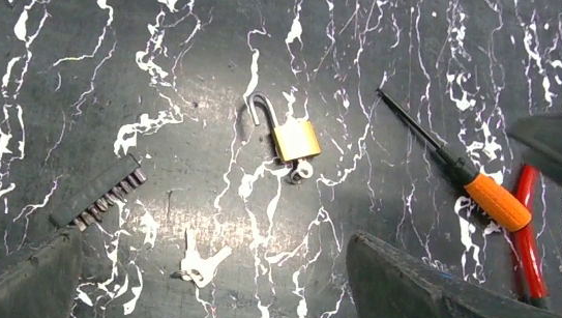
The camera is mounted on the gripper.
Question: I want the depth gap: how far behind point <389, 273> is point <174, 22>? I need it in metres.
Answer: 0.280

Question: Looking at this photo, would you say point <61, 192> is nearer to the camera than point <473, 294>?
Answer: No.

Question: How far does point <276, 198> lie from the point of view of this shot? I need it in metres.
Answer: 0.384

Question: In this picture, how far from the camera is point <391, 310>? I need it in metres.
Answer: 0.114

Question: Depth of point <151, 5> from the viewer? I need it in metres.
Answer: 0.392

